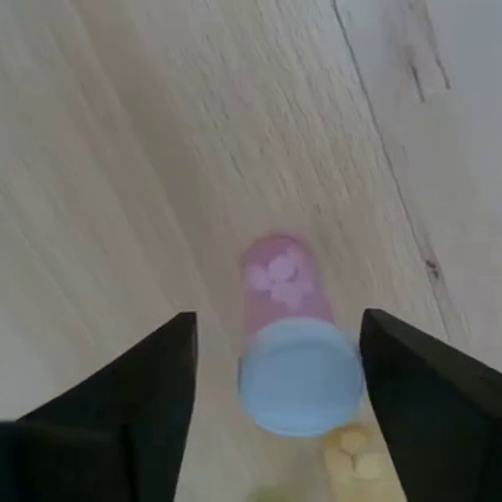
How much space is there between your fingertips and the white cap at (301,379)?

~15 millimetres

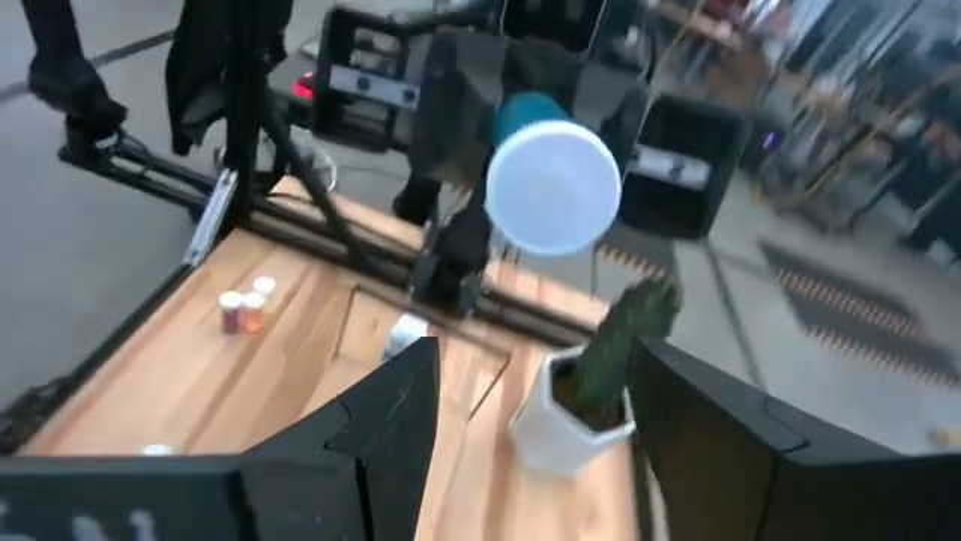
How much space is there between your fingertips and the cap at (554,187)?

~38 millimetres

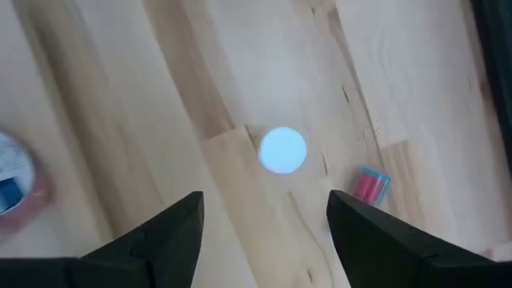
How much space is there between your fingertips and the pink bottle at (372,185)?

~137 millimetres

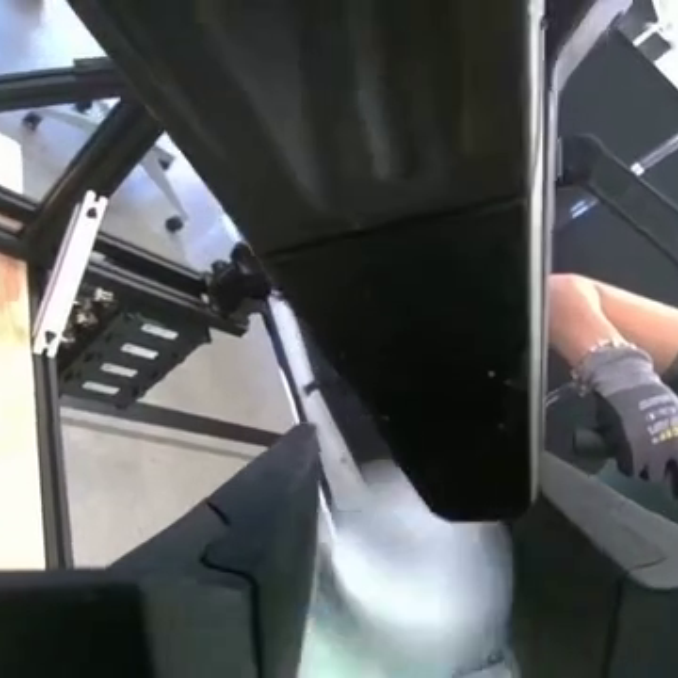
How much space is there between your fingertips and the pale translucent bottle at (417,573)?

~24 millimetres

